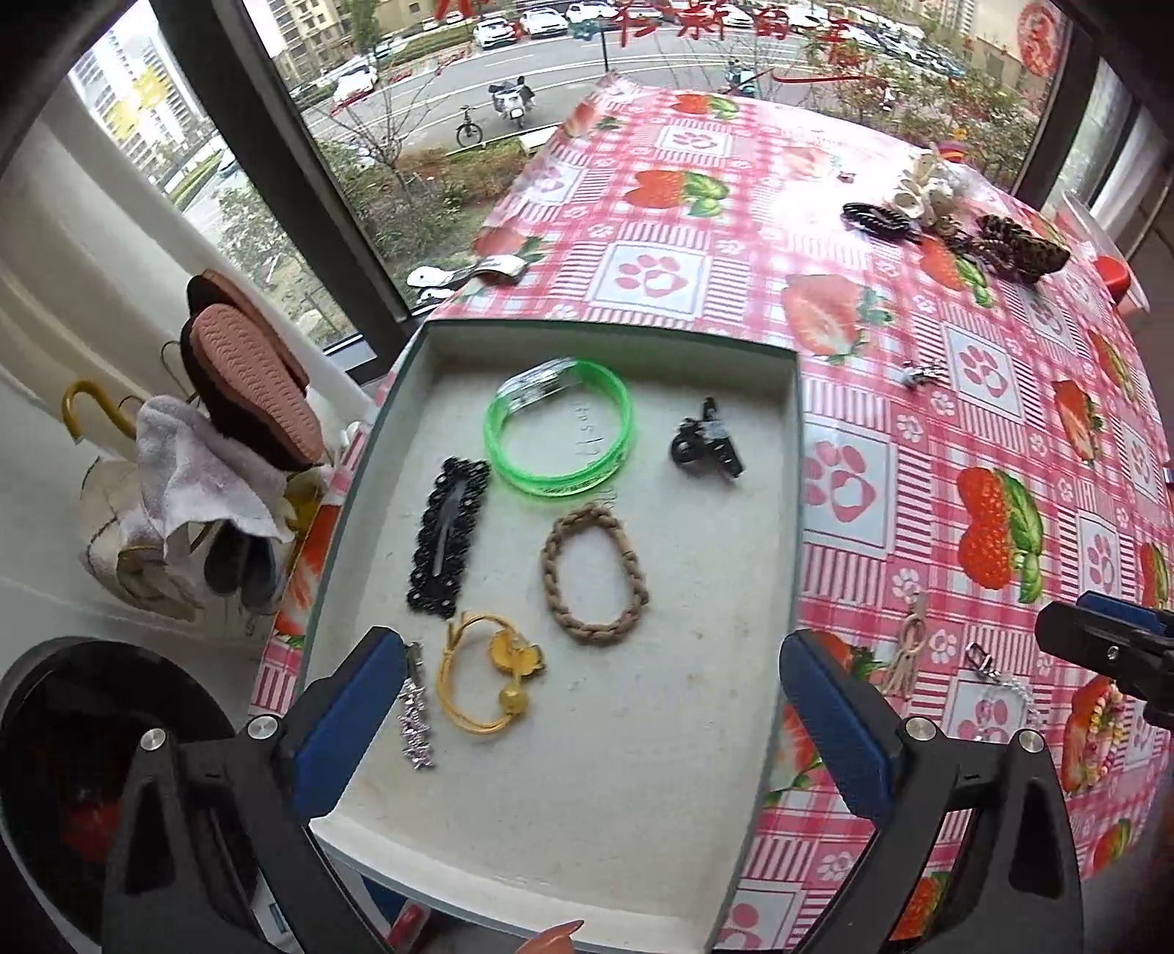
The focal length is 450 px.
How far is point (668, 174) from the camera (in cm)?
33.0
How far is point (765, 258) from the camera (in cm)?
27.8
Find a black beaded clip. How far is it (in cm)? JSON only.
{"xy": [454, 501], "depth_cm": 22.5}
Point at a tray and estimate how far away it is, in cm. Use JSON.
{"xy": [613, 809], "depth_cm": 17.1}
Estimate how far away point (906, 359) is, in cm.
23.7
